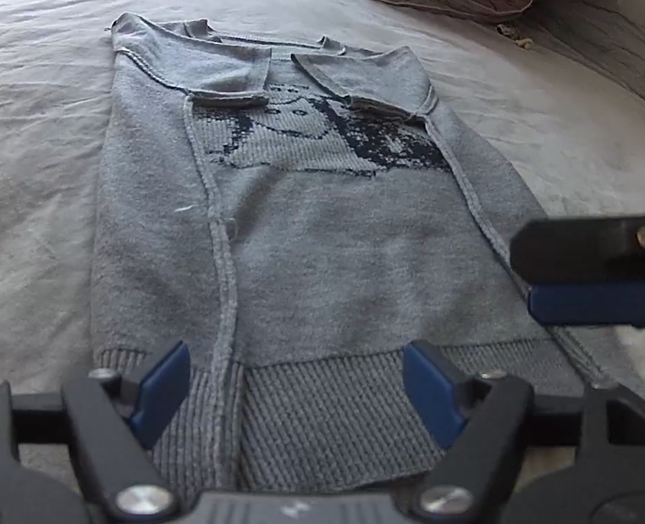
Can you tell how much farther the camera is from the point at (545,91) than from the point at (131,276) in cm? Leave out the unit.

47.2

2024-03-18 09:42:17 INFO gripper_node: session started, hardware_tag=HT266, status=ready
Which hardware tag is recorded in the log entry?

The recorded hardware tag is HT266.

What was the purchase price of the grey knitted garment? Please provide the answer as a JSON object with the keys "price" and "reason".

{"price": null, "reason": "The price of the garment cannot be determined from the photo."}

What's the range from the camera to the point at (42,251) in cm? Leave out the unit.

22.3

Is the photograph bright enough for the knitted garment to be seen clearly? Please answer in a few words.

Yes, sufficiently bright.

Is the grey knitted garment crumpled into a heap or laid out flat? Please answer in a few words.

Laid out flat.

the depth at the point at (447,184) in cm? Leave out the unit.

37.1

